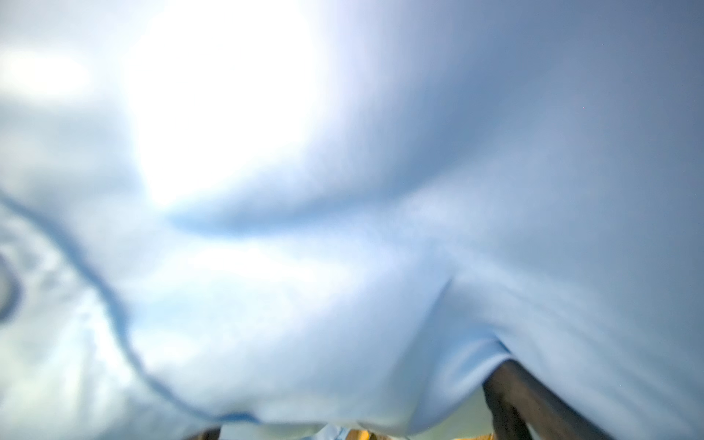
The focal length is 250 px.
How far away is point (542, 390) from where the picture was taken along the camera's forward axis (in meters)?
0.07

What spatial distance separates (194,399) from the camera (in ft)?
0.23

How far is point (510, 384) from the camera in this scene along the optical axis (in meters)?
0.07

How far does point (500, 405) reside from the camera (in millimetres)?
75

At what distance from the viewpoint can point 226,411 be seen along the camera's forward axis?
0.09 m

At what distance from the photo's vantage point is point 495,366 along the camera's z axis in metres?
0.08

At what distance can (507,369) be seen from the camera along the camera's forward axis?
76mm
